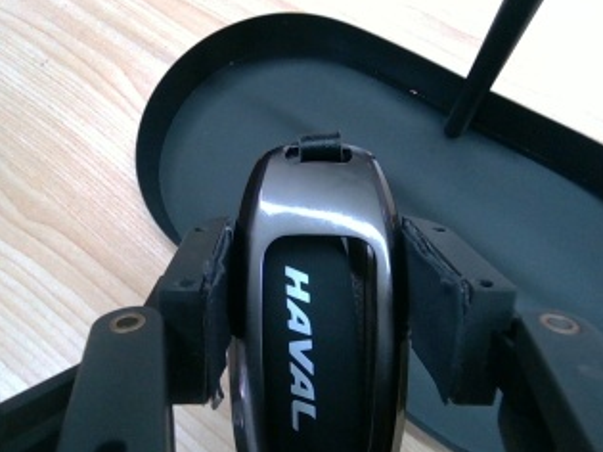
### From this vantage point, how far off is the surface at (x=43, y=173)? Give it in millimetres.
257 mm, roughly.

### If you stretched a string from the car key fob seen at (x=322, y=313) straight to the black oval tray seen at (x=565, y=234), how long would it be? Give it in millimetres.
That's roughly 185 mm.

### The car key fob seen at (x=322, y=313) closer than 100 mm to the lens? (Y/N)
Y

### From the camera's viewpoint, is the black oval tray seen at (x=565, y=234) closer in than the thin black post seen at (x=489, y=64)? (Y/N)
N

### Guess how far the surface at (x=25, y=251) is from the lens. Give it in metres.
0.243 m from the camera.

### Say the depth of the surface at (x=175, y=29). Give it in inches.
Roughly 10.9 in from the viewpoint.

